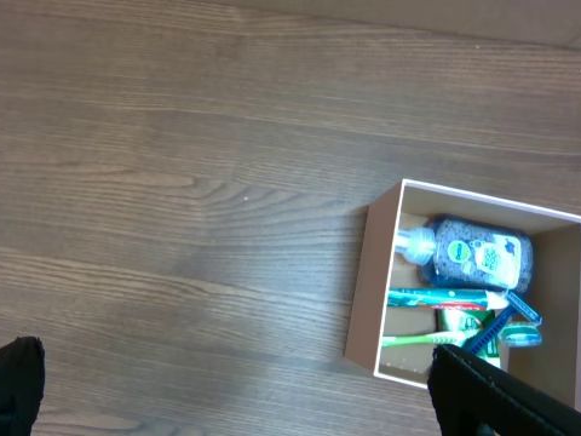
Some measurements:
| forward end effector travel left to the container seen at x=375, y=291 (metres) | 0.250 |
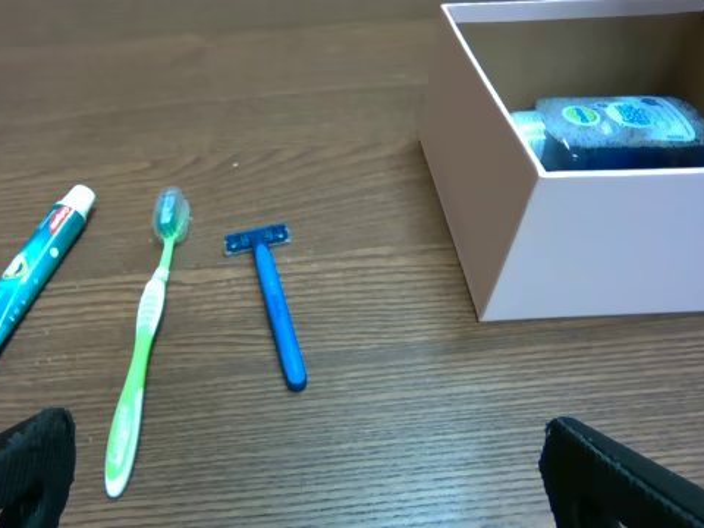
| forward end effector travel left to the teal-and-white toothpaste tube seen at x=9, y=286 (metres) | 0.168 |
